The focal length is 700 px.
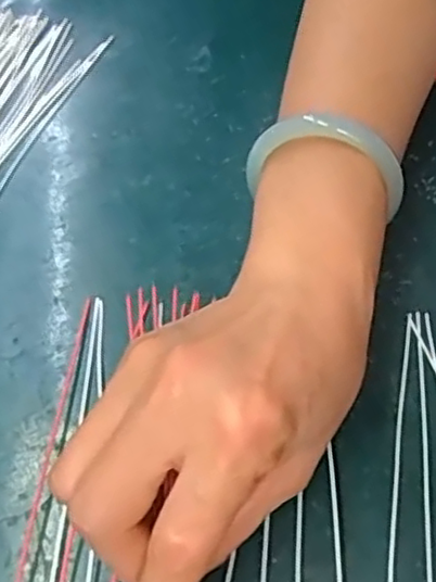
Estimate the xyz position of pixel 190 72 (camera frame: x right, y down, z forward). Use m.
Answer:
(-0.015, -0.124, 0.395)

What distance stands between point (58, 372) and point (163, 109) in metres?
0.154

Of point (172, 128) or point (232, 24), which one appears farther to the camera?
point (232, 24)

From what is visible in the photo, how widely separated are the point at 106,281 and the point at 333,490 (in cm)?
13.5

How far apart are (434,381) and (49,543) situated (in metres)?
0.162

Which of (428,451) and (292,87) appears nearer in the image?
(428,451)

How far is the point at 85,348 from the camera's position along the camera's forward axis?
0.313 meters

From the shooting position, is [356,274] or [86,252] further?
[86,252]

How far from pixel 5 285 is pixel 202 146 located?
0.390 ft

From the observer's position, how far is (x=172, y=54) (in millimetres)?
401

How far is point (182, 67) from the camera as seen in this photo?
39.6 cm

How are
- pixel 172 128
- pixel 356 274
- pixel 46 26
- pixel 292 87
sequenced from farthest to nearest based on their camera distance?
1. pixel 46 26
2. pixel 172 128
3. pixel 292 87
4. pixel 356 274

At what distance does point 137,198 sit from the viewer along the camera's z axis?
1.154 feet

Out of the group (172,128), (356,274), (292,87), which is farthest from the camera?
(172,128)

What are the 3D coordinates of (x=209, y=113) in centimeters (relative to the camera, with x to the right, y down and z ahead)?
(-0.4, -9.7, 37.9)

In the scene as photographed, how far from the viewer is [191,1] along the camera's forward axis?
16.87 inches

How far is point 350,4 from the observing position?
319 millimetres

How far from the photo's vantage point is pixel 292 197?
0.281 metres

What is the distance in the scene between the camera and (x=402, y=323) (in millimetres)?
309

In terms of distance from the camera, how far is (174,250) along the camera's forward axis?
13.20 inches

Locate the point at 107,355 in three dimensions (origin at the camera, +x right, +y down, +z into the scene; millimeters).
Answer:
(-46, 27, 313)

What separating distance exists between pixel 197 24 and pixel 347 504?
288 millimetres
